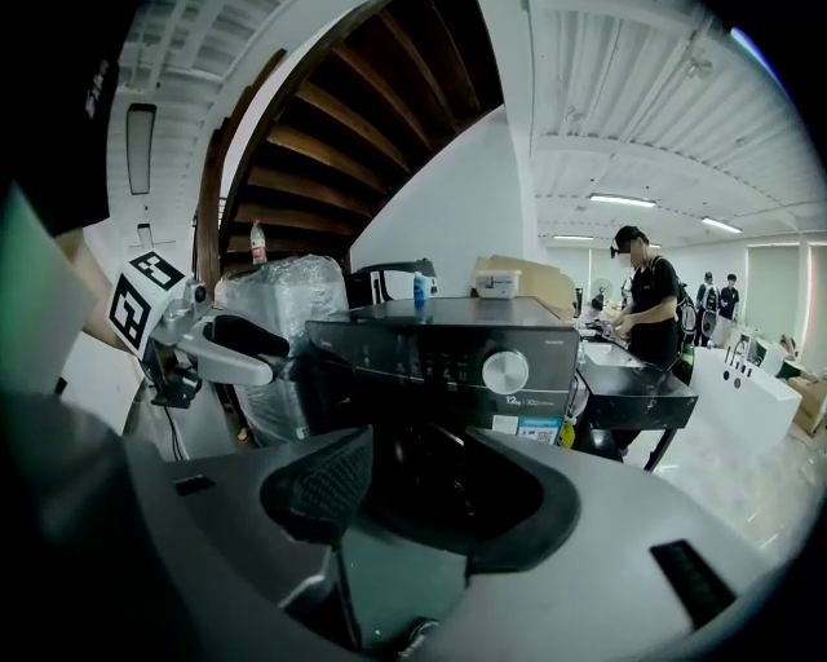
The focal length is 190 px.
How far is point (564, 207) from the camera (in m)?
2.998
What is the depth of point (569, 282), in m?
0.875
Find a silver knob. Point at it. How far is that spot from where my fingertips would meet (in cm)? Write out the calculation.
Where the fingertips would meet: pixel (405, 424), depth ≈ 10.7 cm
Silver knob: pixel (504, 373), depth ≈ 25.6 cm
Forward = object depth − fingertip depth = 25.6 − 10.7 = 14.9 cm
Right of the fingertips ≈ 12.8 cm
Down from the fingertips ≈ 0.4 cm
Distance = √(forward² + right² + down²) = √(14.9² + 12.8² + 0.4²) = 19.6 cm
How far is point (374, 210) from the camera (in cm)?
171.2
